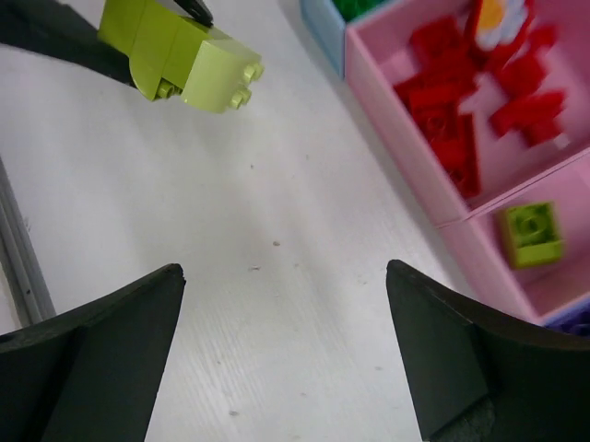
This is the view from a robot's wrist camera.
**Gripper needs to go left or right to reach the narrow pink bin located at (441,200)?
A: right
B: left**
A: right

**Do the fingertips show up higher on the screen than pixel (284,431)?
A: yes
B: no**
A: yes

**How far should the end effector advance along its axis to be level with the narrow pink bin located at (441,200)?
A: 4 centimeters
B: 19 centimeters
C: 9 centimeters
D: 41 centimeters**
C: 9 centimeters

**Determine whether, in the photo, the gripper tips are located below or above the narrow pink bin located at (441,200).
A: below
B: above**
A: below

